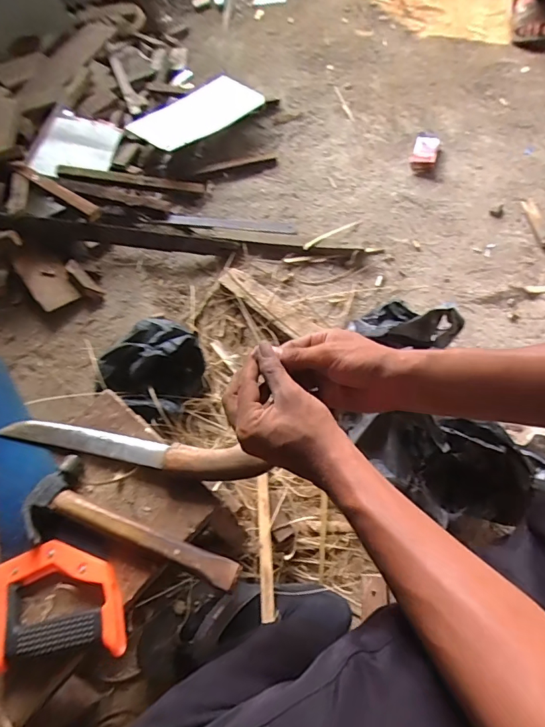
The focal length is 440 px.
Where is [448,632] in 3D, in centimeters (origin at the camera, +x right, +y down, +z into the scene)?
(9.8, 15.0, 24.3)

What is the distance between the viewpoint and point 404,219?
1028 mm

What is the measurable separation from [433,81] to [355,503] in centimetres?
136.9

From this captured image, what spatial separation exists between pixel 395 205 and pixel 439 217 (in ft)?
0.352

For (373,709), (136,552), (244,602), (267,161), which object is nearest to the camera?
(373,709)

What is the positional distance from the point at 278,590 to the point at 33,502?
346mm

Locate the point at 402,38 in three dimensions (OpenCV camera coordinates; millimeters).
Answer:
(429, -1070, 1435)

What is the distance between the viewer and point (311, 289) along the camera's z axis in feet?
3.100

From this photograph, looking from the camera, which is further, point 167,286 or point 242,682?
point 167,286

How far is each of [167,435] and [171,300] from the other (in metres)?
0.351

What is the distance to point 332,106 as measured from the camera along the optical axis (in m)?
1.262

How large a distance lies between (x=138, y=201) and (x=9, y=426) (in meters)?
0.668

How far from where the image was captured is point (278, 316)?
34.03 inches

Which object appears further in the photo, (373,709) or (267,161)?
(267,161)

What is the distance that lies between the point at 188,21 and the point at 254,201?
1003 mm

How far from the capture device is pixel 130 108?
3.951 ft

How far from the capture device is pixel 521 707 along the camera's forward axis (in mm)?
207

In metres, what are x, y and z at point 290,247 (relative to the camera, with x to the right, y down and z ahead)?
(0.040, -0.264, 0.989)

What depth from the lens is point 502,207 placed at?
1013mm

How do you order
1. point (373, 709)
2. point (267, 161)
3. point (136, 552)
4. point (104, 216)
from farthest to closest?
point (267, 161)
point (104, 216)
point (136, 552)
point (373, 709)

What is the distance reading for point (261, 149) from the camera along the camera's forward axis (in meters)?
1.209

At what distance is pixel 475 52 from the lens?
4.460 feet
